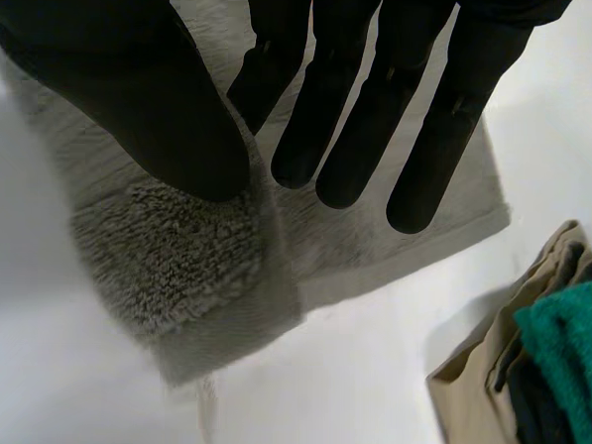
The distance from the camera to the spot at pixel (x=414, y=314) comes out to 0.27 m.
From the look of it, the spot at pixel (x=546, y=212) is 0.38 m from the camera.
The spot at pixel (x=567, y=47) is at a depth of 0.46 m.
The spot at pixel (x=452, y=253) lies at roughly 0.29 m from the camera.
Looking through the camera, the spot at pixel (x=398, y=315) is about 0.26 m away.
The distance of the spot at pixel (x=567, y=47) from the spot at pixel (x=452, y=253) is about 0.34 m.
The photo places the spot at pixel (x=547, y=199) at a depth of 0.38 m.
